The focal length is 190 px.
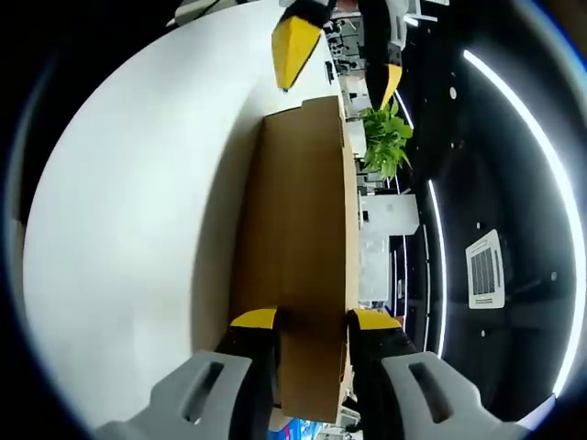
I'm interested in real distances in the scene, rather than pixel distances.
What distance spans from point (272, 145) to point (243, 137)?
0.033m

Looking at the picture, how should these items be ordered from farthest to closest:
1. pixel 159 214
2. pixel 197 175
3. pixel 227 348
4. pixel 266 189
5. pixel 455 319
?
pixel 455 319, pixel 266 189, pixel 197 175, pixel 159 214, pixel 227 348

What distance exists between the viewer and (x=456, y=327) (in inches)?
95.48

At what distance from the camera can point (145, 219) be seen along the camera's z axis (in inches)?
3.15

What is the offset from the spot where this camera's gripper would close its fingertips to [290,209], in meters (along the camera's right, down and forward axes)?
(-0.023, -0.066, 0.015)

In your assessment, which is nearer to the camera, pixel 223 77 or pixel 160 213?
pixel 160 213

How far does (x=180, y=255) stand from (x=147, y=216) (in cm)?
3.4

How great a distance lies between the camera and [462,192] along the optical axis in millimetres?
2682

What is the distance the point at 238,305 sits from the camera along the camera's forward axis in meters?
0.135

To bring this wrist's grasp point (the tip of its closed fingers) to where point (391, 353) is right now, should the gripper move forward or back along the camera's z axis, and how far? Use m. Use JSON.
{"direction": "back", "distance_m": 0.068}

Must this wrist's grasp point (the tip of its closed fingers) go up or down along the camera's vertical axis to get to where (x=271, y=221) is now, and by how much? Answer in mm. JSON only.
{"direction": "up", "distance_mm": 57}

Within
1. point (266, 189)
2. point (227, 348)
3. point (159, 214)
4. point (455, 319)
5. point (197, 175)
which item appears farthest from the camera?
point (455, 319)

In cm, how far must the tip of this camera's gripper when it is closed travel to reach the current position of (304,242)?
4.5

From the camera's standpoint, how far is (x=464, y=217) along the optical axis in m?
2.661

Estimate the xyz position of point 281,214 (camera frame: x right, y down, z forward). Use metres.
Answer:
(-0.019, -0.007, 0.144)

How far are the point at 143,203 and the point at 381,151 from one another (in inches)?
33.27

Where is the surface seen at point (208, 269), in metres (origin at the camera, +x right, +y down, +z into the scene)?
(-0.072, 0.034, 0.127)

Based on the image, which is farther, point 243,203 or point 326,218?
point 243,203

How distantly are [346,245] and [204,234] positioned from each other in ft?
0.324

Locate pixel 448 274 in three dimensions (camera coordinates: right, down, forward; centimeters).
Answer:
(291.5, 105.2, 312.9)

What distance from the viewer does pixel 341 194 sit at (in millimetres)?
131

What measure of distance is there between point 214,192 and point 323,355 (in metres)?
0.139

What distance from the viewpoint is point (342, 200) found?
0.129 meters

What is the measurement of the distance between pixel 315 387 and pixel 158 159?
0.174m

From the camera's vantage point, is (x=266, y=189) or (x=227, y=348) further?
(x=266, y=189)

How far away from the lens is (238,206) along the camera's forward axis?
16.5 centimetres

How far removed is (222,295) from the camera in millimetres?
137
